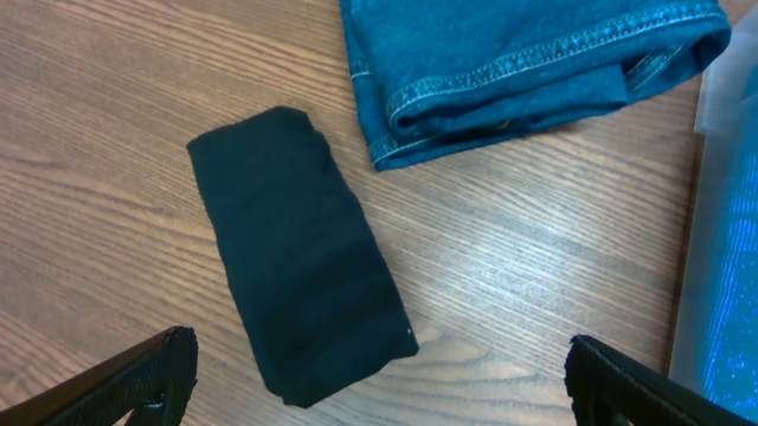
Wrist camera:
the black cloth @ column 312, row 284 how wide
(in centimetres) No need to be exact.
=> Maybe 10 centimetres.
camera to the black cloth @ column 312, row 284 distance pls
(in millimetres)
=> I'd estimate 240 millimetres.
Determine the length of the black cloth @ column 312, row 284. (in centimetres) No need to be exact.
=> 19 centimetres, roughly.
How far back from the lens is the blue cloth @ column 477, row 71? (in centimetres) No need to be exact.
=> The camera is 21 centimetres from the blue cloth @ column 477, row 71.
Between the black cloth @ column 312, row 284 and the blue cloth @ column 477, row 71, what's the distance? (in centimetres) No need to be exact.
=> That's roughly 16 centimetres.
